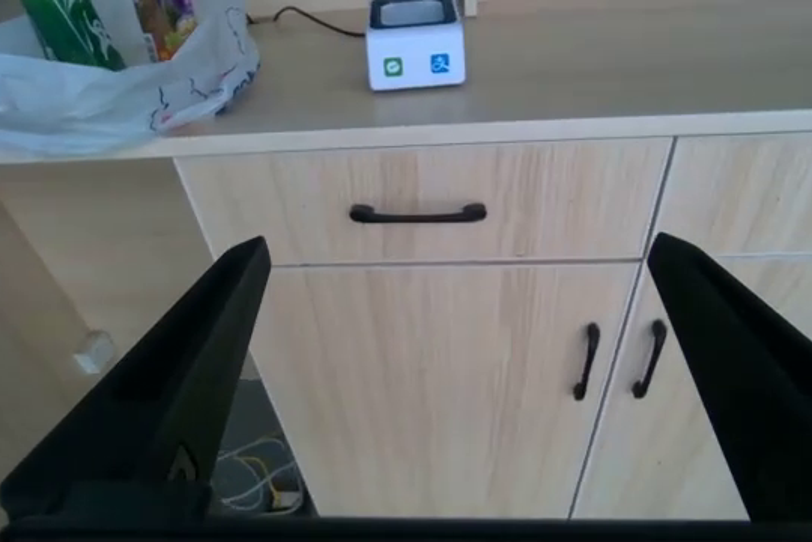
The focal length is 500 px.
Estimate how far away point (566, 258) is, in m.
0.516
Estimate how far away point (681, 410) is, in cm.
68.9
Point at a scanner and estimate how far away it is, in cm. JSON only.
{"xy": [415, 44], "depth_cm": 46.0}
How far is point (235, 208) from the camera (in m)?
0.477
